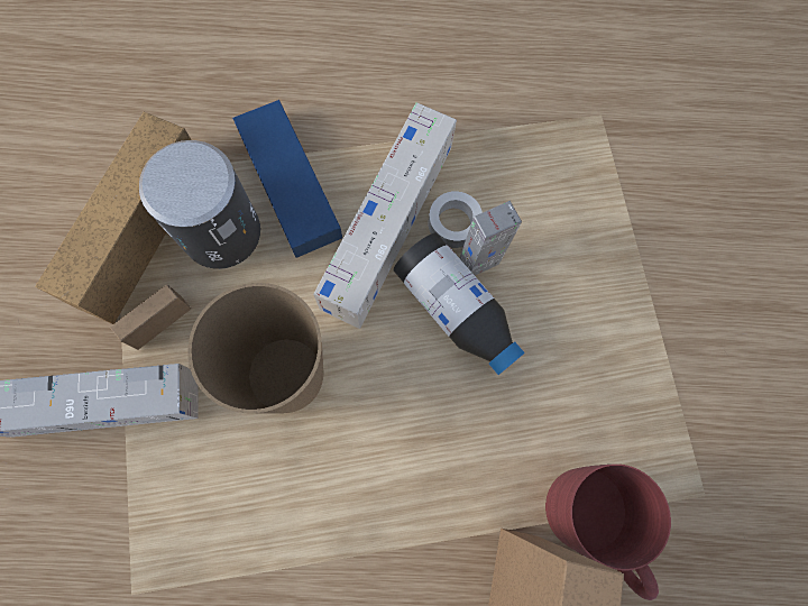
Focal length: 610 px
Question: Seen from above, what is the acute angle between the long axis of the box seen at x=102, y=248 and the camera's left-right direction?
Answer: around 67 deg

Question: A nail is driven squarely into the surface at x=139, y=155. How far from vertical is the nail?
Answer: around 0 deg

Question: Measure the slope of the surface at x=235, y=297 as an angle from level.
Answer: around 85 deg

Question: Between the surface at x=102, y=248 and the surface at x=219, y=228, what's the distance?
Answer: around 10.2cm

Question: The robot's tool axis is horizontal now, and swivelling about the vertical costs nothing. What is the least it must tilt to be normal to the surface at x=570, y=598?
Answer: around 90 deg

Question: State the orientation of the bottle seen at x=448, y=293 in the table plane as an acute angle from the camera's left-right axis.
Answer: around 51 deg

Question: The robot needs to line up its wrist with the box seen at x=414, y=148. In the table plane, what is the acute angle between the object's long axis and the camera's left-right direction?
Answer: around 65 deg

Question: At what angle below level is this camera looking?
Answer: around 75 deg

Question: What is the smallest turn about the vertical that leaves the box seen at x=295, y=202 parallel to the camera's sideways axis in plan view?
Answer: around 65 deg

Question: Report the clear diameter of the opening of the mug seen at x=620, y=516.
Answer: around 7.1cm

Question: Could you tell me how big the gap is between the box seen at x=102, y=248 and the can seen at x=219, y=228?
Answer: around 1.1cm

